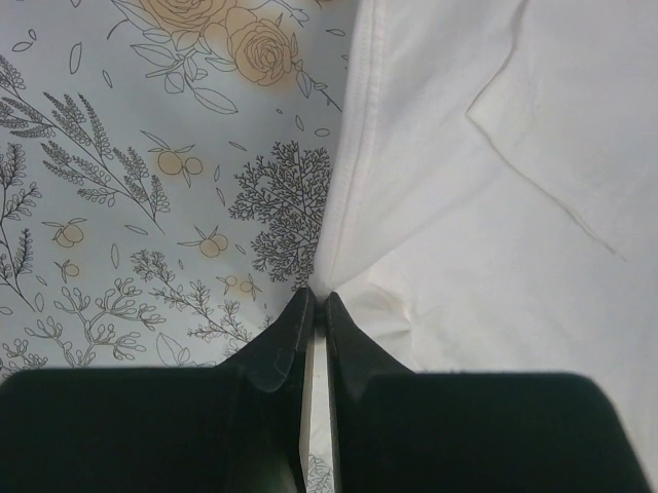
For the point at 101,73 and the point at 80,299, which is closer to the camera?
the point at 101,73

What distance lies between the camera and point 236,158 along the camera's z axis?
197 millimetres

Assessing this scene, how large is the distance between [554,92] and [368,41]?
0.108 m

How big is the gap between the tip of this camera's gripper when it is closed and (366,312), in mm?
109

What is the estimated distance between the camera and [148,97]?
0.179 meters

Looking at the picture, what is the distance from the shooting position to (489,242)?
249 mm

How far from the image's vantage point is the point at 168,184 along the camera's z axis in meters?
0.196

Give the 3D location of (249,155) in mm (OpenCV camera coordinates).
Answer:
(-35, -46, 197)

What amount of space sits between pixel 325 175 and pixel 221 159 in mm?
52

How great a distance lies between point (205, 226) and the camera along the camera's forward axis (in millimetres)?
208

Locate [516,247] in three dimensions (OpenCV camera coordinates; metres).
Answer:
(0.124, -0.002, 0.253)

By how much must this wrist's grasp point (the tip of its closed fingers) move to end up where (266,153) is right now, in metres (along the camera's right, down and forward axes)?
(-0.025, -0.066, 0.049)

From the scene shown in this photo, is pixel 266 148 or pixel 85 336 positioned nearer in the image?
pixel 266 148

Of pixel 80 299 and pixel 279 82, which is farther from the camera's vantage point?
pixel 80 299

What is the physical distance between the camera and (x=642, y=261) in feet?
0.903

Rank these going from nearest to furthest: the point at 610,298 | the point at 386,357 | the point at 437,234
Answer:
the point at 386,357 < the point at 437,234 < the point at 610,298

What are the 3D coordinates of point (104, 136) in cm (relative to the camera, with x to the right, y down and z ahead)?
(-9.8, -5.2, 18.2)

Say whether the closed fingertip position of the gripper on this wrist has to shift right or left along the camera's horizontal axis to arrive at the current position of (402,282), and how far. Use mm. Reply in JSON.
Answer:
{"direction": "right", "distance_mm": 52}

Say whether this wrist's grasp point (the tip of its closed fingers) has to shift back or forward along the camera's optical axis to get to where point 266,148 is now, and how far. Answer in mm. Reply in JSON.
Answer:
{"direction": "forward", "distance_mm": 48}

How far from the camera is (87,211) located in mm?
194

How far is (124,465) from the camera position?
2.9 cm

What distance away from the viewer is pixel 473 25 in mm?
193

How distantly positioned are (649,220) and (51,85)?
345 millimetres

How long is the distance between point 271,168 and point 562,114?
0.538ft

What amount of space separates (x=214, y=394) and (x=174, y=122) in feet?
0.585

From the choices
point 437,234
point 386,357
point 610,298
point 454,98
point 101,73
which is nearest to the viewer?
point 386,357
